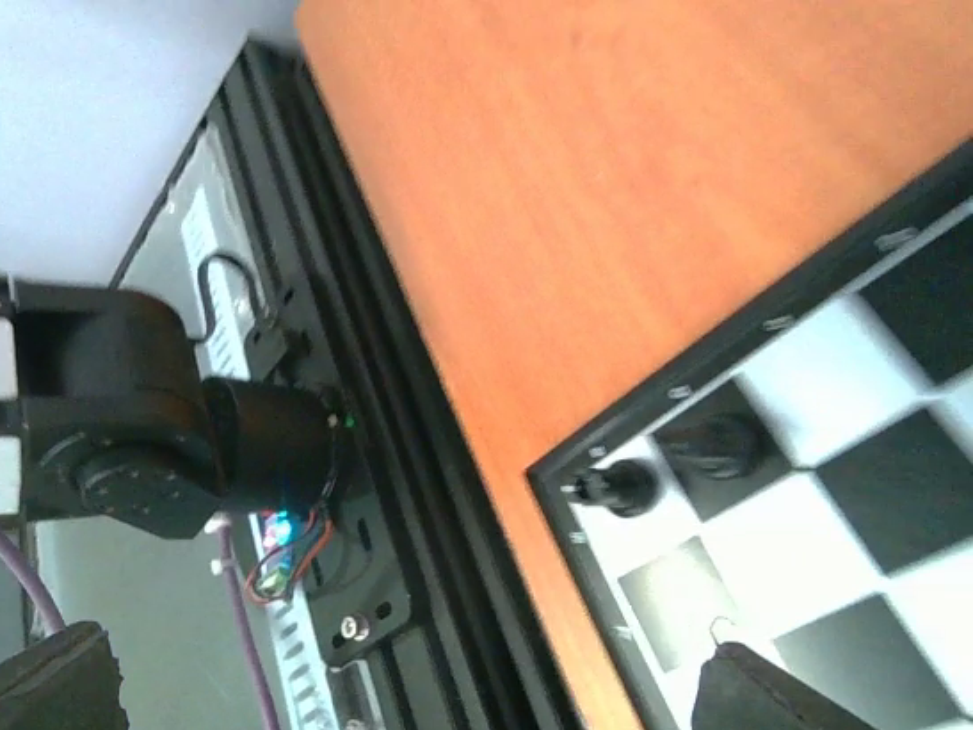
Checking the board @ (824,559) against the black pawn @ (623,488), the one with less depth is the board.
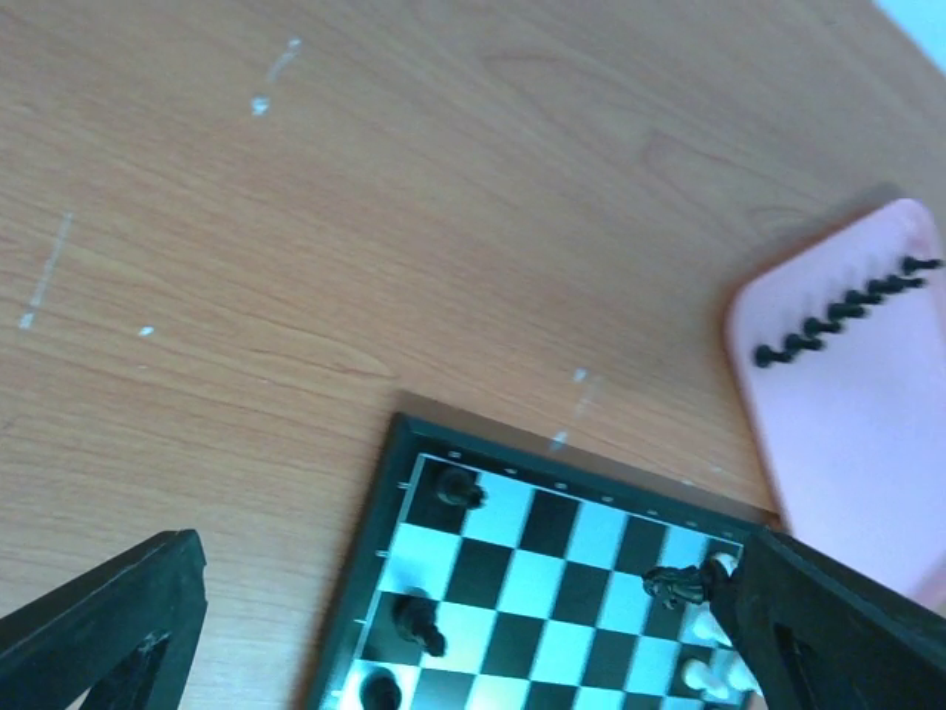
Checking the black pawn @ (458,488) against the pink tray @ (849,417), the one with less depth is the black pawn.
